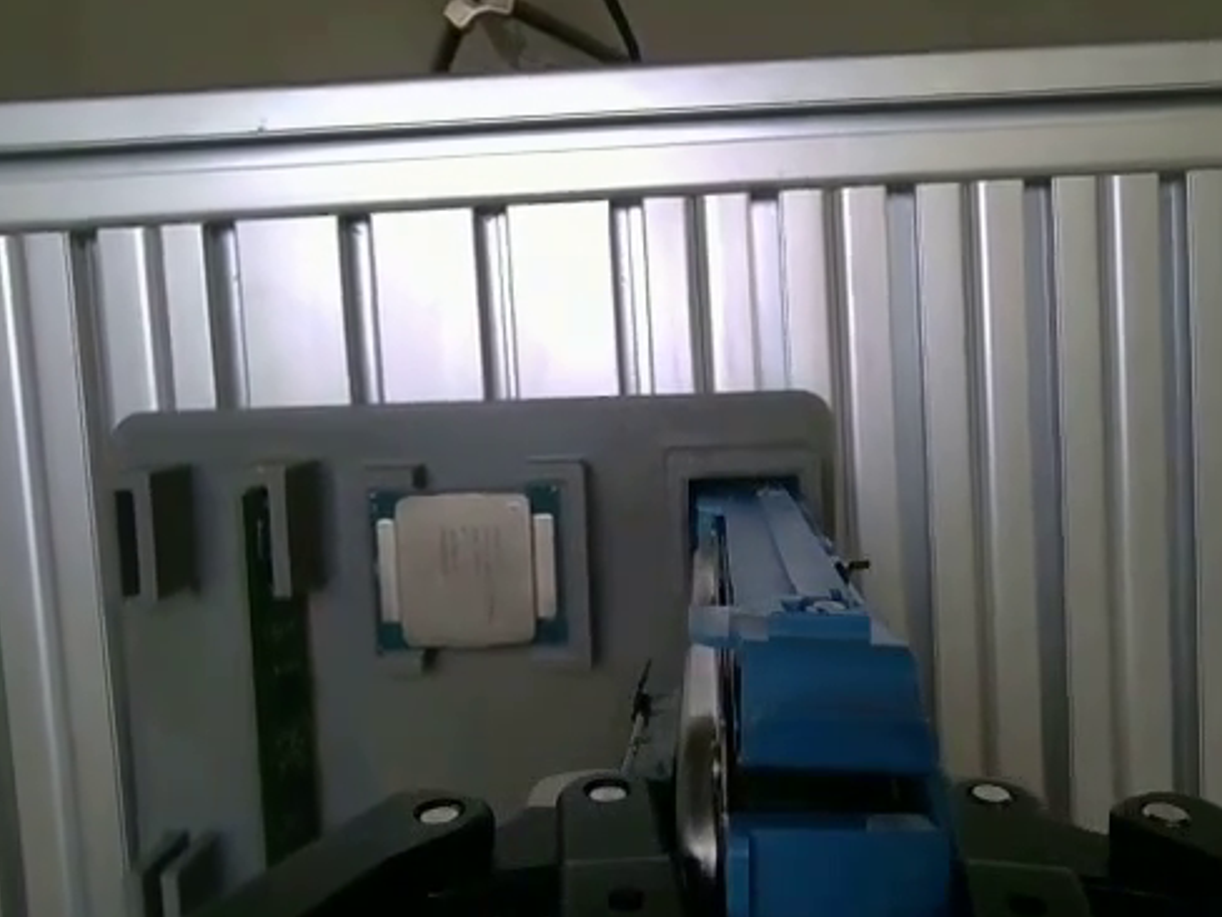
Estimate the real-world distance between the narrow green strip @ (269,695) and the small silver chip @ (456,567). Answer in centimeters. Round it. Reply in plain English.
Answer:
The small silver chip @ (456,567) lies at a distance from the narrow green strip @ (269,695) of about 6cm.
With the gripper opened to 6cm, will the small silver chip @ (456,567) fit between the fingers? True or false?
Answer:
true
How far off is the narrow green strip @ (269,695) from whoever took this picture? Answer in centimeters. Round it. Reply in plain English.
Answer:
From the lens, the narrow green strip @ (269,695) is about 26cm away.
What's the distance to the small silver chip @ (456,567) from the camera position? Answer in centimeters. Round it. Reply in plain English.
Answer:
The small silver chip @ (456,567) appears at a camera distance of 27cm.
